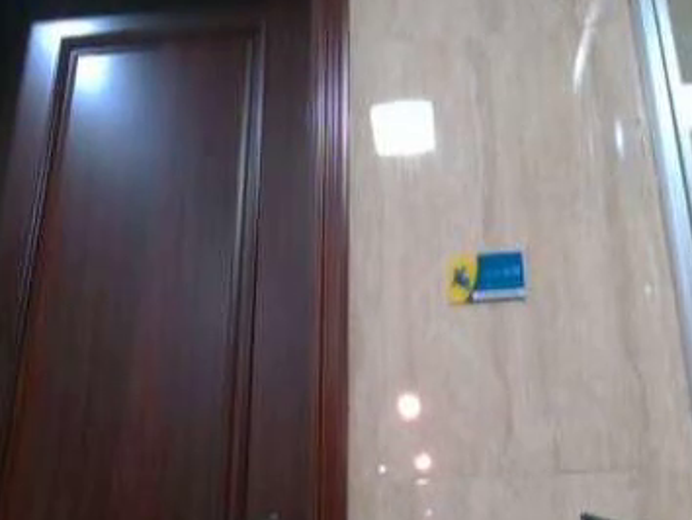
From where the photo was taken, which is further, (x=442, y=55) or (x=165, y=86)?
(x=165, y=86)

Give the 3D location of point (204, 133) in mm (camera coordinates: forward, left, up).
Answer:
(1236, 264, 176)

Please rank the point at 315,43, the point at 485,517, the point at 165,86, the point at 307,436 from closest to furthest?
1. the point at 485,517
2. the point at 307,436
3. the point at 315,43
4. the point at 165,86

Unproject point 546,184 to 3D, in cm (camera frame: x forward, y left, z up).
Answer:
(99.1, -31.8, 8.9)

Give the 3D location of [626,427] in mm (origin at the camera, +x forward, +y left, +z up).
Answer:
(842, -390, -173)

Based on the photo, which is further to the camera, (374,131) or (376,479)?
(374,131)

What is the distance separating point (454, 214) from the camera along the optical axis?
1.000 m

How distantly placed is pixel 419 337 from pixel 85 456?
57.1 centimetres

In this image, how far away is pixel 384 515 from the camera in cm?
85.4

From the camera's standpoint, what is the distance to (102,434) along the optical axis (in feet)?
3.494

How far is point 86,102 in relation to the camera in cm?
129.9

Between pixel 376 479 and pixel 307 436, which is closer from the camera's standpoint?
pixel 376 479

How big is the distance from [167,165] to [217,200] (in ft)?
0.399

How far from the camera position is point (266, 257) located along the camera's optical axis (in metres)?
1.126

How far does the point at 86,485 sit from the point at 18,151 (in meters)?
0.537

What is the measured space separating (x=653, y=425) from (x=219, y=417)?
2.180 feet

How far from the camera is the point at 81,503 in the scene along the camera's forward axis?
1.030 metres

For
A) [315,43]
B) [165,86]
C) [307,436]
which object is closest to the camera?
[307,436]

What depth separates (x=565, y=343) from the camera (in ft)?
2.951

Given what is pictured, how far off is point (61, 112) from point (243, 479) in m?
0.685

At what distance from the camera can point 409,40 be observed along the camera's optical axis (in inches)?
43.97

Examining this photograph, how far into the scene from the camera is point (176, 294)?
1.132 meters

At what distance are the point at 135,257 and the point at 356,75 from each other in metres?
0.463
